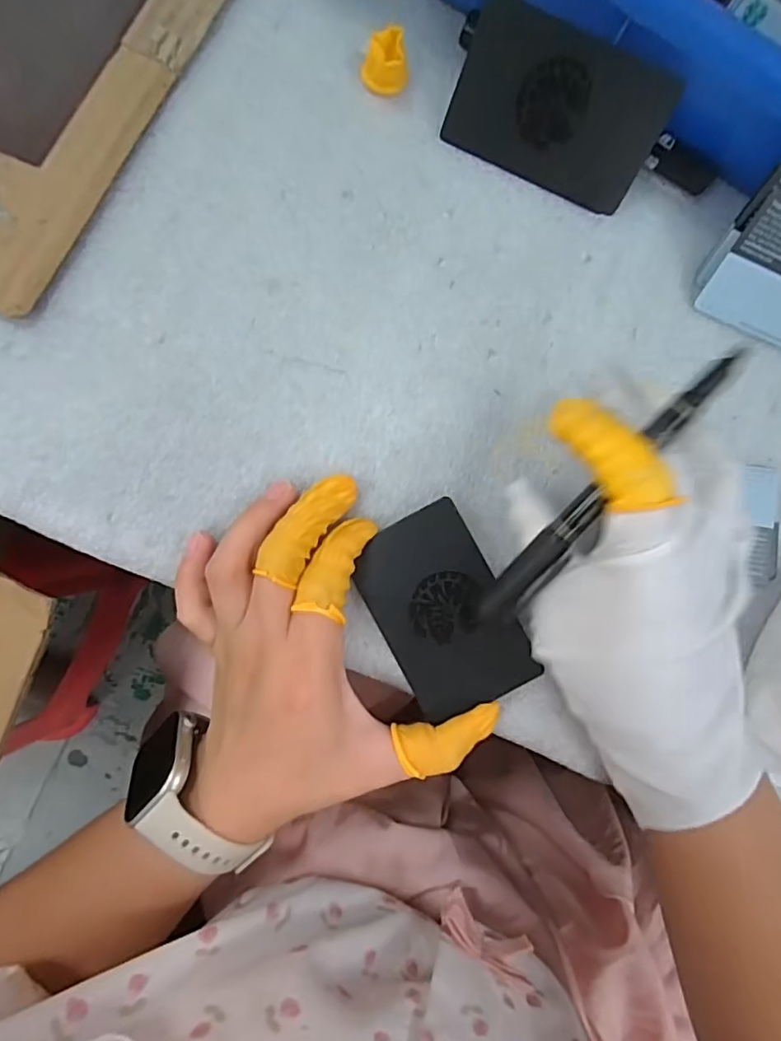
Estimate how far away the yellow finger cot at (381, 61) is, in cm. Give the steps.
Edges: (388, 25), (388, 97)
Real span across the view ≈ 3.2 cm
Span in pixels = 97 - 25 = 72 px
Focal length ≈ 560 px
Distance from the camera = focal length * real span / span in pixels = 560 * 3.2 / 72 = 24.9 cm
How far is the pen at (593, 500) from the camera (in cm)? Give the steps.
Edges: (745, 353), (481, 622)
Real span across the view ≈ 14.0 cm
Span in pixels = sqrt((745 - 481)^2 + (622 - 353)^2) = 377 px
Distance from the camera = focal length * real span / span in pixels = 560 * 14.0 / 377 = 20.8 cm
